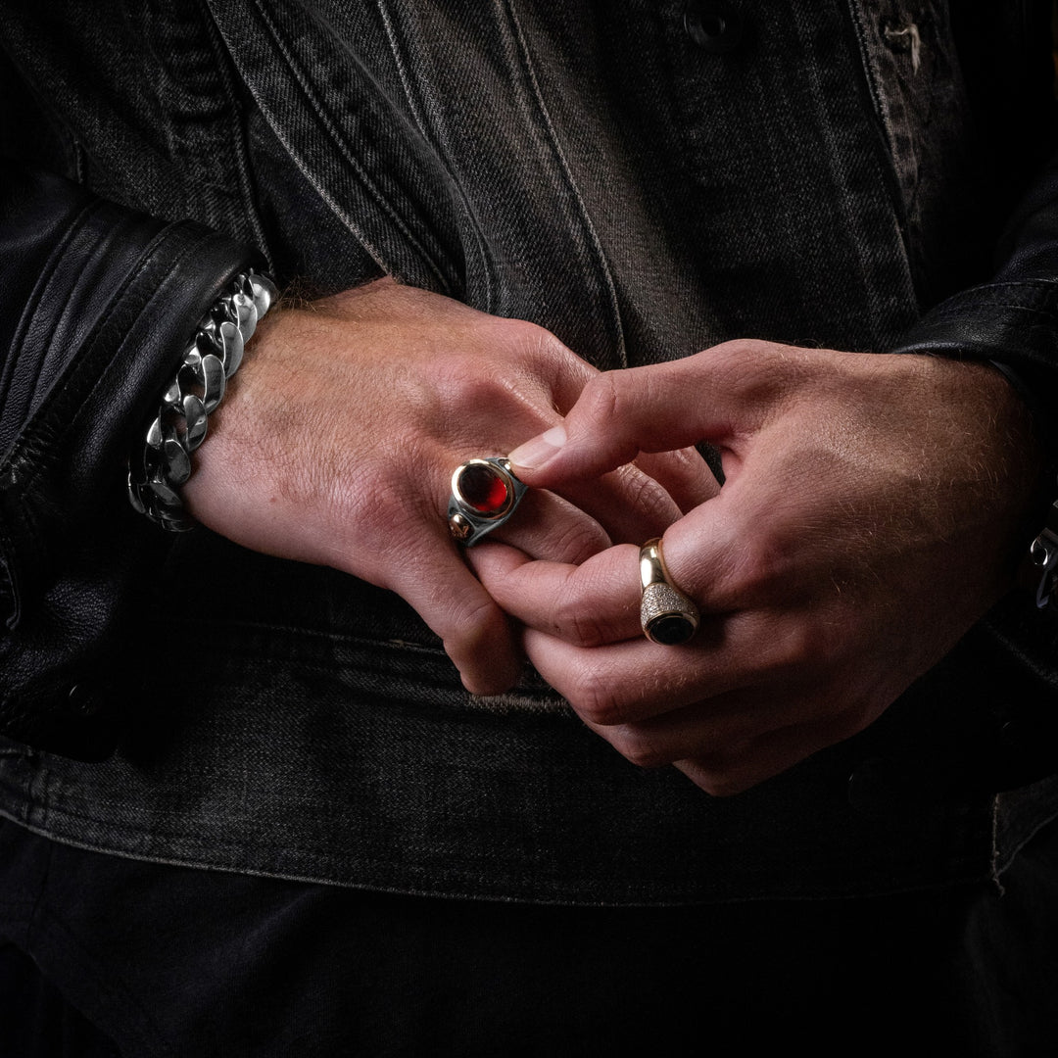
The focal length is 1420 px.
How wide does the hand have to open to take the silver curb chain bracelet seen at (194, 401)? Tell me briefly.

It's about 1.4 cm across.

